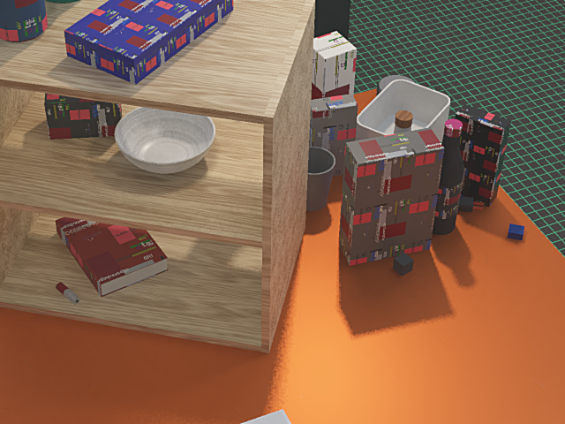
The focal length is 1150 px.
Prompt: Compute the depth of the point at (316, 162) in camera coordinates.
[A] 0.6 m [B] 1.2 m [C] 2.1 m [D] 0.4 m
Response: C

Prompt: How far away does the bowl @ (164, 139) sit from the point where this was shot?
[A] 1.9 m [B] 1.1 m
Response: A

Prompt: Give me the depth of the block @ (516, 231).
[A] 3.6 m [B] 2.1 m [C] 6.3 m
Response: B

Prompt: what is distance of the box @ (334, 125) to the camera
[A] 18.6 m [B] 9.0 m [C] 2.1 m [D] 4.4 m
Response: C

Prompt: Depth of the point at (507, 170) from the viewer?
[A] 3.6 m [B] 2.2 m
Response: A

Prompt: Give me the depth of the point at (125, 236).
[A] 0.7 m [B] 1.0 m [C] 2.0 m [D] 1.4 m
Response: C

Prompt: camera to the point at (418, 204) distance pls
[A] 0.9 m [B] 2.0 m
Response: B

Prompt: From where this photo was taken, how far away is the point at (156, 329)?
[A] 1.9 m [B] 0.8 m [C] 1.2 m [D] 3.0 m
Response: A

